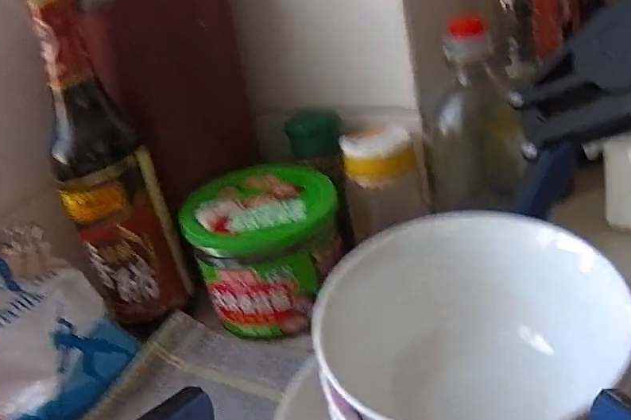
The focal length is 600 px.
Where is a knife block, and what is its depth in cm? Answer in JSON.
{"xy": [163, 48], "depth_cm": 36.9}
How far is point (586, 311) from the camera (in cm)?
21.4
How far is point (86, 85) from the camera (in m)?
0.32
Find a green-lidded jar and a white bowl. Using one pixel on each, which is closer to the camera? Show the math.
Green-lidded jar: at (260, 227), depth: about 35.1 cm
White bowl: at (472, 335), depth: about 23.6 cm
Depths: 23.6 < 35.1
Answer: white bowl
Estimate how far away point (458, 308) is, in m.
0.24
